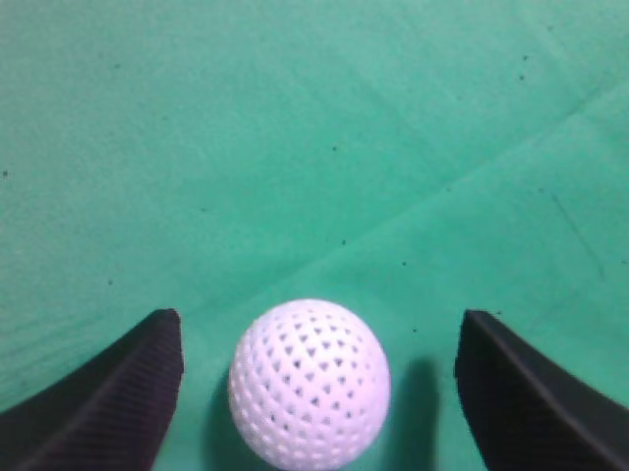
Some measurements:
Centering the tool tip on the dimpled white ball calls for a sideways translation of 0.1 inches to the left.
